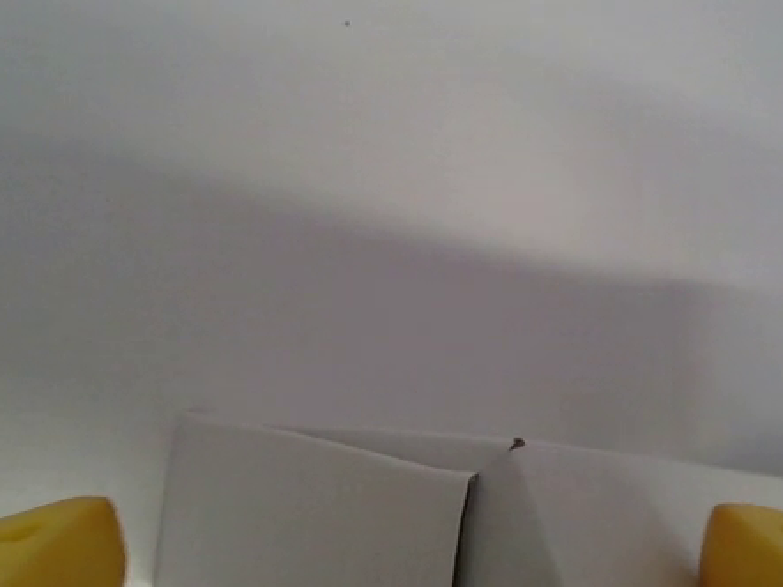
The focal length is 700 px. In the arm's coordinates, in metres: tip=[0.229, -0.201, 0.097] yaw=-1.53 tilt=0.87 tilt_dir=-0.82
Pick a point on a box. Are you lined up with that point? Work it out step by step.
Box: pixel (364, 573)
Where the gripper would land, going straight down: (425, 536)
Gap right in the image ≈ -0.001 m
Gap up in the image ≈ -0.008 m
Image right, in the arm's axes = (cos(yaw), sin(yaw)) = (cos(-1.53), sin(-1.53)) = (0.041, -0.999)
Image up, in the arm's axes = (-sin(yaw), cos(yaw)) = (0.999, 0.041)
Move = gap right * image right + gap up * image up = -0.001 * (0.041, -0.999) + (-0.008) * (0.999, 0.041) = (-0.008, 0.001) m
Target = tip + move = (0.229, -0.201) + (-0.008, 0.001) = (0.221, -0.200) m
Distance to move = sqrt((-0.008)^2 + 0.001^2) = 0.008 m
Lined up (within 0.02 m)? 0.008 < 0.02, so yes
